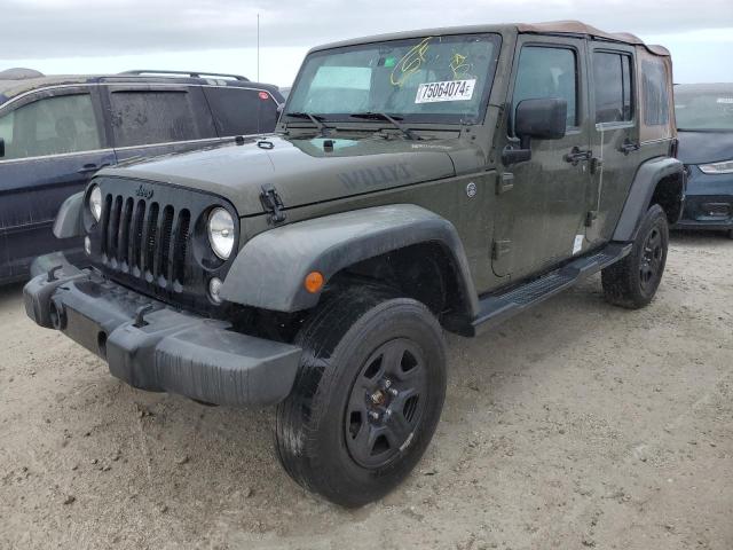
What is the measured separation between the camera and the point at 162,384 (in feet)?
7.06

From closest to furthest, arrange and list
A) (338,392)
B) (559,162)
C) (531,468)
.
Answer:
(338,392), (531,468), (559,162)

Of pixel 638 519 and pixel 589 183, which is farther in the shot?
pixel 589 183

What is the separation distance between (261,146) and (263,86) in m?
3.90

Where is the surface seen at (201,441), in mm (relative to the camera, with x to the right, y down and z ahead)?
(-776, 781, 3012)

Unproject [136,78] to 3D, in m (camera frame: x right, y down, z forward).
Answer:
(-2.04, -1.75, 5.71)

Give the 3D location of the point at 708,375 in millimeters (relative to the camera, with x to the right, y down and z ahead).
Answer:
(2002, 587, 3762)

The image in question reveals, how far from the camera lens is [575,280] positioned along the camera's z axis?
3842 millimetres

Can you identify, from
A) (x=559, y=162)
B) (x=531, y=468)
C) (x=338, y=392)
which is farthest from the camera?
(x=559, y=162)

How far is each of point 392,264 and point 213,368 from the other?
109 cm

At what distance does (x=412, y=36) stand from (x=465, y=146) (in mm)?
815

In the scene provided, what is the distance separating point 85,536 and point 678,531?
2208 millimetres

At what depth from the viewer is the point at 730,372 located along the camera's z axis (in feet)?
12.4

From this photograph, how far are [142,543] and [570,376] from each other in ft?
8.19

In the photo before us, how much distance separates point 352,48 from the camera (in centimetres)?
370

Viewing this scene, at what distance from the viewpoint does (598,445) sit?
118 inches

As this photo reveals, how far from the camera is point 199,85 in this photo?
19.9 ft

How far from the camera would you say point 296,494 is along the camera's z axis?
104 inches

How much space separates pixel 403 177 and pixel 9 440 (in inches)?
86.8

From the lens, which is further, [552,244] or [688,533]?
[552,244]

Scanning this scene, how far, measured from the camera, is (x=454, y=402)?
3.41 metres

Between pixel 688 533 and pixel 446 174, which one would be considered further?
pixel 446 174

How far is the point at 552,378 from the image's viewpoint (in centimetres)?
373
